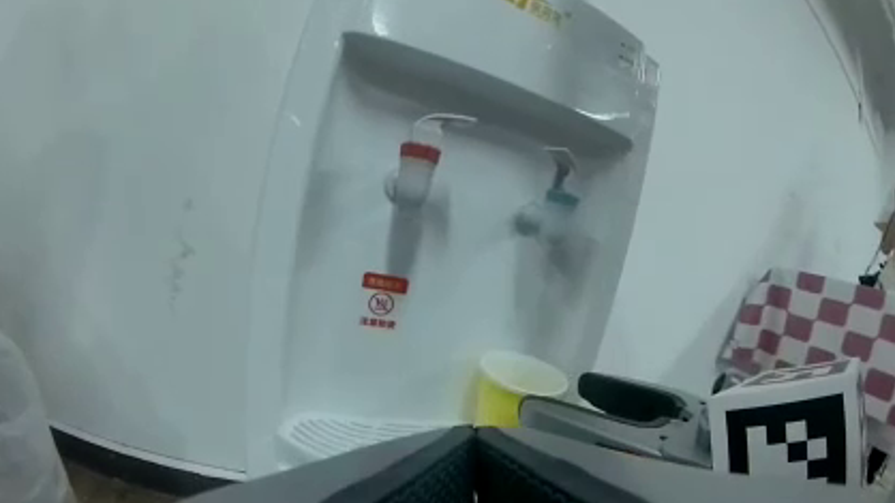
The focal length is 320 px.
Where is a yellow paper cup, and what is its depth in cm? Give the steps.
Position in the image: (506, 377)
Endpoints: (478, 387), (562, 394)
Size in the image = sqrt((562 - 478)**2 + (394 - 387)**2) = 84 px
Real size ~ 6.4 cm
Depth = focal length * real size / size in the image = 320 * 6.4 / 84 = 24.4 cm
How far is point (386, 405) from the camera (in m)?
0.253
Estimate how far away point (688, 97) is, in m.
0.606
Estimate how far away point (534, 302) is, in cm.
28.1
